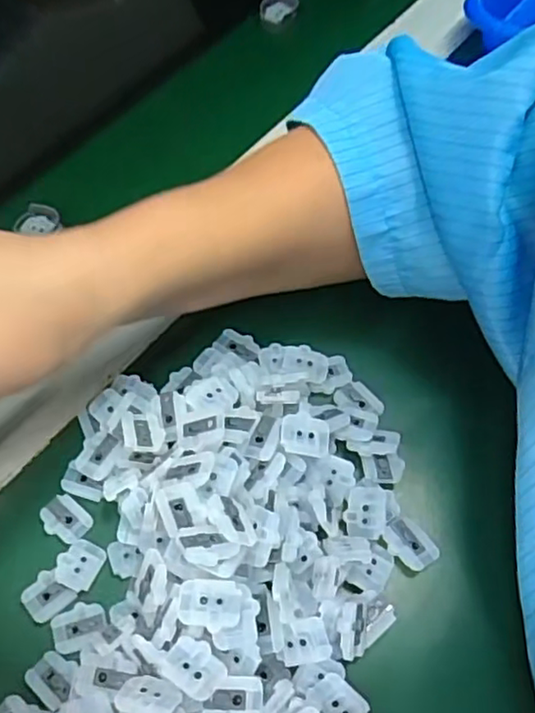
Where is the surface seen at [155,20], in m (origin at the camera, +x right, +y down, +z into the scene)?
(-0.156, -0.431, 0.854)

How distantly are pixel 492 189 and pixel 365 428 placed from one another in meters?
0.106

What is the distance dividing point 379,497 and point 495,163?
0.135 metres

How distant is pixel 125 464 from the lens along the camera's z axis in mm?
258

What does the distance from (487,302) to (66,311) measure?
0.172 metres

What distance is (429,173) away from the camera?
0.268 metres

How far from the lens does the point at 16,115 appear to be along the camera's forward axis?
0.997m

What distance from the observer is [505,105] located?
0.822 feet

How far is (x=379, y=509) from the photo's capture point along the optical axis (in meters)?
0.259

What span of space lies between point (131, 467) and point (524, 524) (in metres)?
0.153

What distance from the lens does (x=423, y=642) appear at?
24.9 cm

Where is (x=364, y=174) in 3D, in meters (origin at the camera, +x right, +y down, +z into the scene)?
(0.037, -0.072, 0.272)

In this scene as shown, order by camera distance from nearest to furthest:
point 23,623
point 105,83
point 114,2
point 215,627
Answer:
point 215,627
point 23,623
point 114,2
point 105,83

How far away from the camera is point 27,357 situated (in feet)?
0.624

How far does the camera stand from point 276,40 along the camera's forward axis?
487mm

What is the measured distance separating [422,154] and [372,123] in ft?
0.087

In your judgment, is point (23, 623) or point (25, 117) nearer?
point (23, 623)

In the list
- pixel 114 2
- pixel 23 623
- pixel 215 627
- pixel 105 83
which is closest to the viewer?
pixel 215 627

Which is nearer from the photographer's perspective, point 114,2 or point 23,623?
point 23,623

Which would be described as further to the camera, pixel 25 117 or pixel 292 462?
pixel 25 117

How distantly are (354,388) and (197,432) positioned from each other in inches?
3.47

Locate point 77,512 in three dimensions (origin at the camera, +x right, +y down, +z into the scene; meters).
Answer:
(-0.084, 0.070, 0.255)

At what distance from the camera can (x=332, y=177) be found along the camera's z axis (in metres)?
0.267
